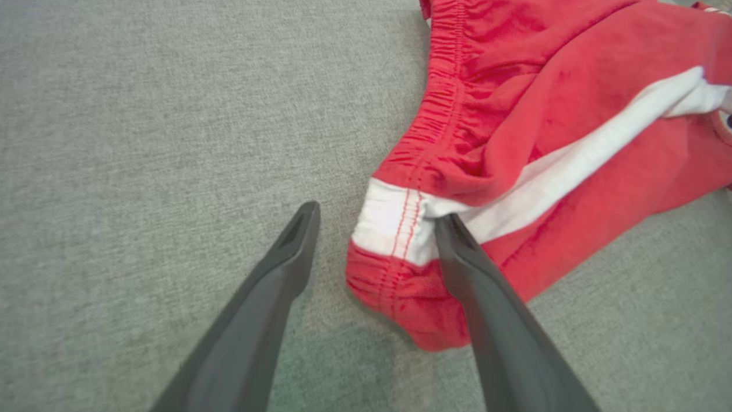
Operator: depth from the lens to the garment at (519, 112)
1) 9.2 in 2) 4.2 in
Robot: 2
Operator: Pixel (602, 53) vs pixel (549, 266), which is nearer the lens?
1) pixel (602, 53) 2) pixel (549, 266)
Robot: 2
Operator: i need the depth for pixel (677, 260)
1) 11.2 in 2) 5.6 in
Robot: 2
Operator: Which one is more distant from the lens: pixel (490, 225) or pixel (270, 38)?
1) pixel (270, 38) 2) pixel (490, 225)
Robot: 1
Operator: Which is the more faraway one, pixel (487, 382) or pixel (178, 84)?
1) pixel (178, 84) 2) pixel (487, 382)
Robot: 1
